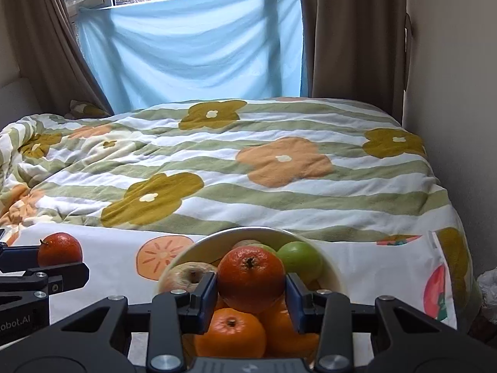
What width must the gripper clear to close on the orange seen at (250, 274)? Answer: That'd be about 1.2 in.
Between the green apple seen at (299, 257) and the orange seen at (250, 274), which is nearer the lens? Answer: the orange
